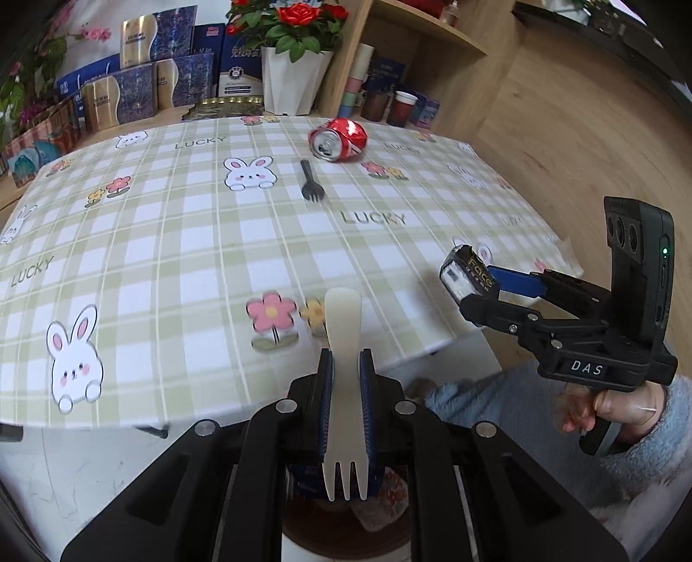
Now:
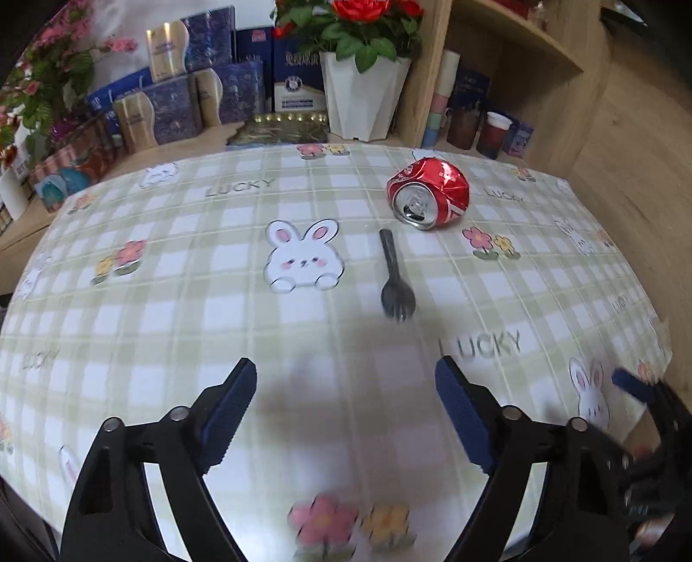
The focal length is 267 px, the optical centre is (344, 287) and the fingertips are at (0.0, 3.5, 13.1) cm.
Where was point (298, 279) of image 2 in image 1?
[247, 184]
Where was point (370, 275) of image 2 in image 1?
[294, 181]
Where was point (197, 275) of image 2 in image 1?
[176, 187]
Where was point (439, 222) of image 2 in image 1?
[342, 156]
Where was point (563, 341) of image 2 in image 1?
[446, 227]
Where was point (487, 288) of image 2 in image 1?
[378, 191]
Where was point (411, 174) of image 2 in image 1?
[326, 127]
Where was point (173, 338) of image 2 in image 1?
[161, 220]
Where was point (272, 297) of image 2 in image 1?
[230, 193]
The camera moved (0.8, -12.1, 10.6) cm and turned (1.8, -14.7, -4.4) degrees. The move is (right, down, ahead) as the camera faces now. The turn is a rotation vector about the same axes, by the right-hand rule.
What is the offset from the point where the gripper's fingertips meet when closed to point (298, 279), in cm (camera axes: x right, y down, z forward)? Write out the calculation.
In image 1: (247, 184)
Lens distortion: too large to triangulate
Depth by eye ≈ 22.7 cm
Right of the camera = (x − centre x) × depth ÷ focal length = (298 − 344) × 22.7 ÷ 267 = -3.9 cm
Down from the camera = (y − centre y) × depth ÷ focal length = (279 − 287) × 22.7 ÷ 267 = -0.7 cm
Offset = (right, down, depth) − fingertips = (-3.9, -0.7, 22.7) − (0.0, 3.5, 13.1) = (-3.9, -4.2, 9.6) cm
Between the fingers? no
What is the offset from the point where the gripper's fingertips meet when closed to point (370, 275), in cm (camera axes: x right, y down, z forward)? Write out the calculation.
In image 1: (294, 181)
Lens distortion: too large to triangulate
Depth by eye ≈ 23.7 cm
Right of the camera = (x − centre x) × depth ÷ focal length = (370 − 344) × 23.7 ÷ 267 = 2.3 cm
Down from the camera = (y − centre y) × depth ÷ focal length = (275 − 287) × 23.7 ÷ 267 = -1.1 cm
Offset = (right, down, depth) − fingertips = (2.3, -1.1, 23.7) − (0.0, 3.5, 13.1) = (2.3, -4.6, 10.6) cm
Between the fingers? no
